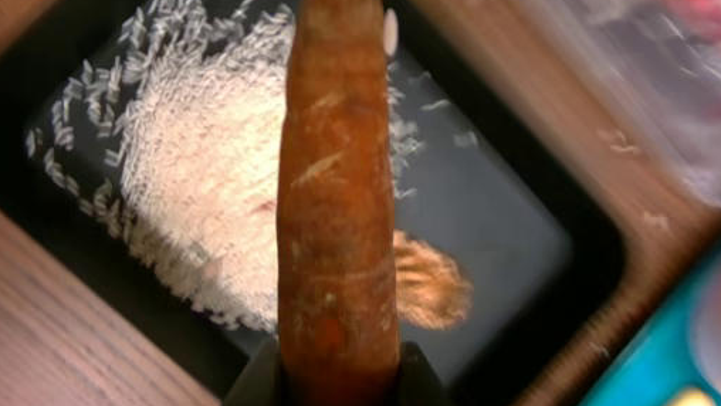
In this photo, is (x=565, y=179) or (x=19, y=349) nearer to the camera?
(x=19, y=349)

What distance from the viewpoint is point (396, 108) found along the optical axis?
240 mm

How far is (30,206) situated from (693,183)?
1.162ft

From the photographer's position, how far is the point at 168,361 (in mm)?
231

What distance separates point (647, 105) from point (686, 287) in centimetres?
10.9

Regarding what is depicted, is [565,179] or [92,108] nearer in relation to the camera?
[92,108]

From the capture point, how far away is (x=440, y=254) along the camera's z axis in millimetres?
245

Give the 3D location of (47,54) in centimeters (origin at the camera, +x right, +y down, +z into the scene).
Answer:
(-14.5, -6.9, 20.5)

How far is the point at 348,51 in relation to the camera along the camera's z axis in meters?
0.07

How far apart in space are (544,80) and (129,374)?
0.879 feet

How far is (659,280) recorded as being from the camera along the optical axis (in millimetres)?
277

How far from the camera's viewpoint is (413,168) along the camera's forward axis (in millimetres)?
244

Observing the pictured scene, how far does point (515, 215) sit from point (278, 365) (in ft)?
0.66

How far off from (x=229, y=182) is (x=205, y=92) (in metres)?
0.04

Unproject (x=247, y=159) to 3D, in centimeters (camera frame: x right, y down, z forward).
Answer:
(-5.6, -2.1, 22.5)

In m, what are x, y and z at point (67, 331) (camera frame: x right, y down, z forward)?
(-0.146, 0.064, 0.222)

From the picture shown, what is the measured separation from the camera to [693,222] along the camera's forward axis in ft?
0.91

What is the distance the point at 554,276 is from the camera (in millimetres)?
262

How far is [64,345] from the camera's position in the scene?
22.3 centimetres

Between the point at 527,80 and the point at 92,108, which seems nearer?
the point at 92,108

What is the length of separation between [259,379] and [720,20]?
0.874 ft
